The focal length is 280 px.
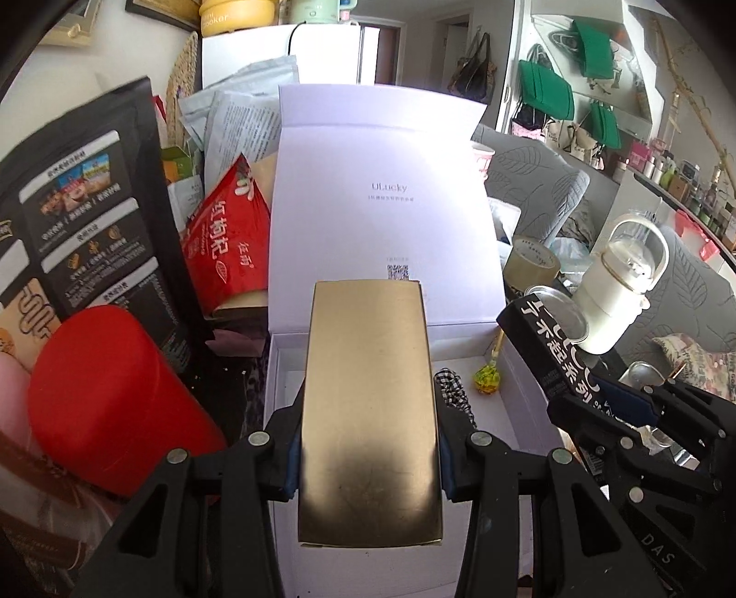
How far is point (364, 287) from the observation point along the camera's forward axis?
4.45 inches

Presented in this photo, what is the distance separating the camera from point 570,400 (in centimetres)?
10.3

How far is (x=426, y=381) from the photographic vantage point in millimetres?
92

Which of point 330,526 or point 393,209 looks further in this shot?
point 393,209

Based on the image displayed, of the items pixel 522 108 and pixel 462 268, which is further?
pixel 522 108

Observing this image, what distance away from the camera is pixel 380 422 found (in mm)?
84

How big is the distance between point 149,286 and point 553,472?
0.250 m

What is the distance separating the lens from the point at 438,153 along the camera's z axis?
10.69 inches

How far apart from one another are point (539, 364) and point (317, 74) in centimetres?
86.1

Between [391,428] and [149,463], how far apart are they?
128 millimetres

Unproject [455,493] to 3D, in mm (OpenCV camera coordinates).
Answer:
(25, 51, 64)

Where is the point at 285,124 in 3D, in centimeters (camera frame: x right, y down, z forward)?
(-8.8, -20.3, 25.0)

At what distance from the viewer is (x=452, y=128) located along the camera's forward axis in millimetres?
268

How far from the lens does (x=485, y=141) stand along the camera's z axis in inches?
24.40

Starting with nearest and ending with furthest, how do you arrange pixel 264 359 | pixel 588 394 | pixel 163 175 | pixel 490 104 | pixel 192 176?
pixel 588 394, pixel 163 175, pixel 264 359, pixel 192 176, pixel 490 104

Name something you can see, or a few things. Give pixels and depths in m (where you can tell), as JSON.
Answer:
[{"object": "red canister", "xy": [110, 400]}, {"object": "open white gift box", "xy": [511, 368], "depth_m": 0.243}, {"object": "red bag", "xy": [226, 243], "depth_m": 0.229}, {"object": "black snack pouch", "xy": [83, 215]}, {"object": "gold box", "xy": [368, 414], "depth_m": 0.086}]

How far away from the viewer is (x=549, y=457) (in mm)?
63

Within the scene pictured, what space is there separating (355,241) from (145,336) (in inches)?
7.20
